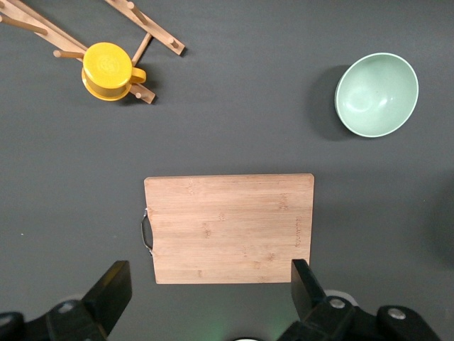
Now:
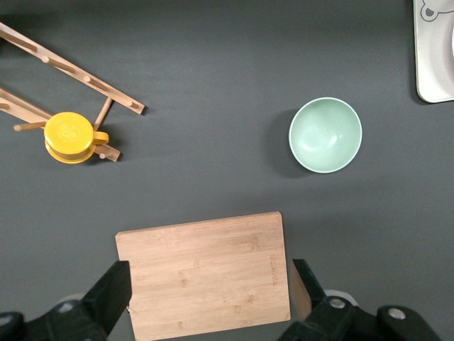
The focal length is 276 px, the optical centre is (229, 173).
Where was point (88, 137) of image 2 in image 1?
[126, 72]
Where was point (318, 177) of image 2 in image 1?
[359, 141]
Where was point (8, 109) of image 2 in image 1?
[46, 35]
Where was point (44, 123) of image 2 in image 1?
[81, 54]
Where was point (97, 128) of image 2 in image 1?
[134, 66]
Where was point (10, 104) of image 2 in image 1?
[48, 29]
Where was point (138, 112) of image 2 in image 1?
[178, 53]
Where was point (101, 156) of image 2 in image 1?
[137, 95]
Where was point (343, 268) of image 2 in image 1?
[369, 239]
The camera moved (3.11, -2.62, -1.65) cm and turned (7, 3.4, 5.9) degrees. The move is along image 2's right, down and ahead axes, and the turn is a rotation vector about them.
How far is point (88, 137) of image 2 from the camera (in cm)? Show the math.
In image 1: (126, 72)
Lens distortion: small
Without the rotation = (126, 72) rotated by (-7, -3.4, -5.9) degrees = (103, 118)
Parallax in y = 118 - 137 = -19 px
Pixels from centre = 118 - 173 = -55 px
Depth = (focal length * move down - pixels from centre * move ahead) / parallax = (276 * (-2.62) - (-55) * (-1.65)) / (-19) = (-723.12 - 90.75) / (-19) = -813.87 / (-19) = 42.8 cm
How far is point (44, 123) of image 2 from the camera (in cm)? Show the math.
In image 1: (81, 54)
Lens distortion: small
Without the rotation = (81, 54) rotated by (-7, -3.4, -5.9) degrees = (56, 105)
Parallax in y = 105 - 123 = -18 px
Pixels from centre = 105 - 173 = -68 px
Depth = (focal length * move down - pixels from centre * move ahead) / parallax = (276 * (-2.62) - (-68) * (-1.65)) / (-18) = (-723.12 - 112.2) / (-18) = -835.32 / (-18) = 46.4 cm
